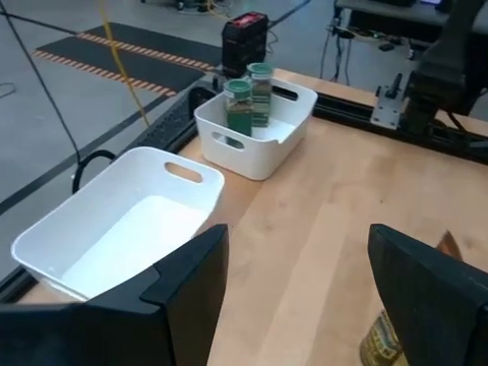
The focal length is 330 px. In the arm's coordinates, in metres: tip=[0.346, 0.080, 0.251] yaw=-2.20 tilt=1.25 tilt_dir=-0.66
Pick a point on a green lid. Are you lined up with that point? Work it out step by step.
Green lid: at (238, 86)
Going straight down, the gripper lands: below the picture
Error right in the picture ~ -0.045 m
Error up in the picture ~ 0.425 m
Picture right, in the arm's axes = (cos(yaw), sin(yaw)) = (cos(-2.20), sin(-2.20)) = (-0.589, -0.808)
Picture up, in the arm's axes = (-sin(yaw), cos(yaw)) = (0.808, -0.589)
Move = error right * picture right + error up * picture up = -0.045 * (-0.589, -0.808) + 0.425 * (0.808, -0.589) = (0.370, -0.214) m
Goal = tip + move = (0.346, 0.080) + (0.370, -0.214) = (0.716, -0.134) m
Length of the move = sqrt(0.370**2 + (-0.214)**2) = 0.427 m
Lined up (within 0.02 m)? 0.427 >= 0.02, so no
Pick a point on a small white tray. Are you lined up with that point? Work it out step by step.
Small white tray: at (134, 215)
Going straight down, the gripper lands: below the picture
Error right in the picture ~ -0.168 m
Error up in the picture ~ 0.248 m
Picture right, in the arm's axes = (cos(yaw), sin(yaw)) = (cos(-2.20), sin(-2.20)) = (-0.589, -0.808)
Picture up, in the arm's axes = (-sin(yaw), cos(yaw)) = (0.808, -0.589)
Move = error right * picture right + error up * picture up = -0.168 * (-0.589, -0.808) + 0.248 * (0.808, -0.589) = (0.299, -0.010) m
Goal = tip + move = (0.346, 0.080) + (0.299, -0.010) = (0.645, 0.070) m
Length of the move = sqrt(0.299**2 + (-0.010)**2) = 0.299 m
Lined up (within 0.02 m)? 0.299 >= 0.02, so no
